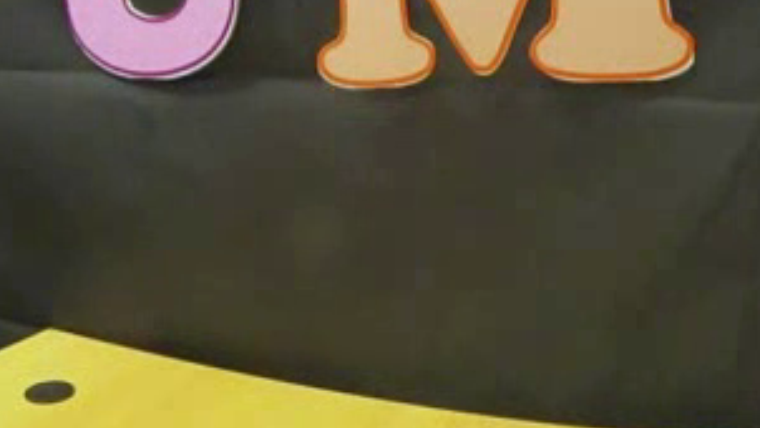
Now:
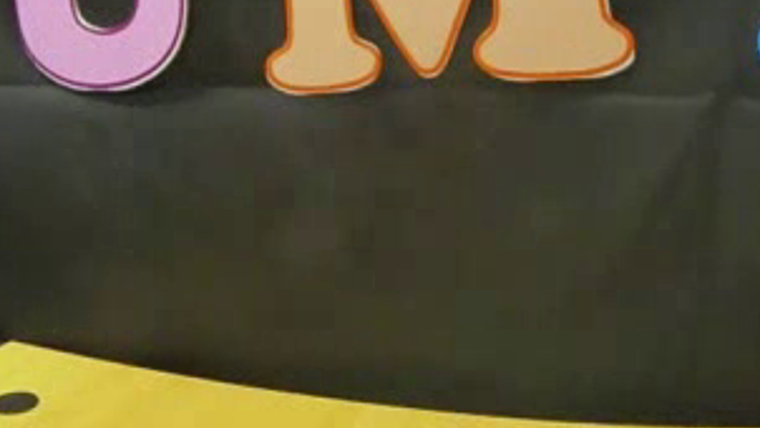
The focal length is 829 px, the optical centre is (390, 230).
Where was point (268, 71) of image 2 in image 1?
[319, 64]
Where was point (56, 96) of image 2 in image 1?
[104, 84]
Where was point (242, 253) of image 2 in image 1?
[288, 248]
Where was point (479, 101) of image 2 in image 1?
[535, 101]
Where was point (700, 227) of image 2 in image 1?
[756, 236]
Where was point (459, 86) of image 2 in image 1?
[514, 85]
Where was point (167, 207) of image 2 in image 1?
[213, 200]
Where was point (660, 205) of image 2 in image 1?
[716, 212]
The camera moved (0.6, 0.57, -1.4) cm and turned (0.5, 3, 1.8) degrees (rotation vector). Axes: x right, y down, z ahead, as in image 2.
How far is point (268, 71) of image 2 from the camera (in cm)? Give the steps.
Match in image 1: (319, 64)
Lens distortion: too large to triangulate
Depth by eye ≈ 82.5 cm
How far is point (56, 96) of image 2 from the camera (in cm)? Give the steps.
Match in image 1: (104, 84)
Lens distortion: too large to triangulate
Depth by eye ≈ 92.0 cm
